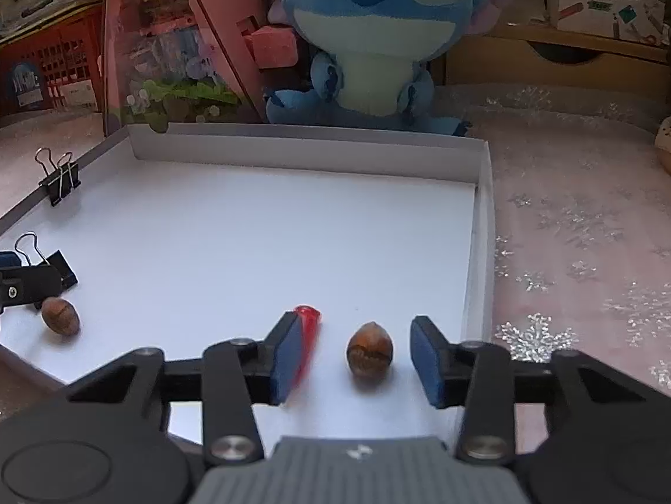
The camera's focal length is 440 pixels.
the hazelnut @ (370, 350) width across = 1.9cm
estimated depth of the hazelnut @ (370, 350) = 16.8cm
